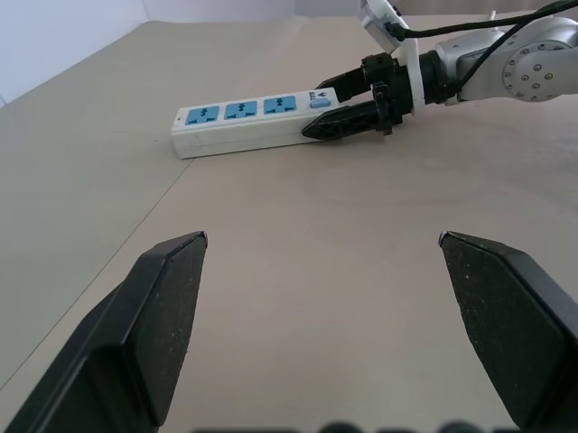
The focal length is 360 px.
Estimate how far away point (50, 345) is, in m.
0.244
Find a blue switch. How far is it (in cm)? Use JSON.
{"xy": [320, 103], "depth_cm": 36.0}
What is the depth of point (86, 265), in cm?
29.5
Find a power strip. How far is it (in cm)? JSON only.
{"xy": [267, 122], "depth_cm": 35.9}
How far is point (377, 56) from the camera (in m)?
0.341
